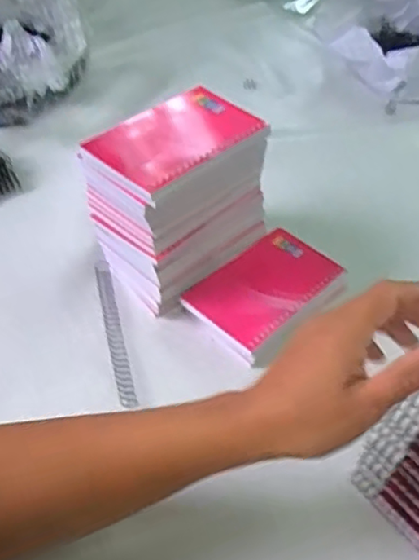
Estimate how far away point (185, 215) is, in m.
0.473
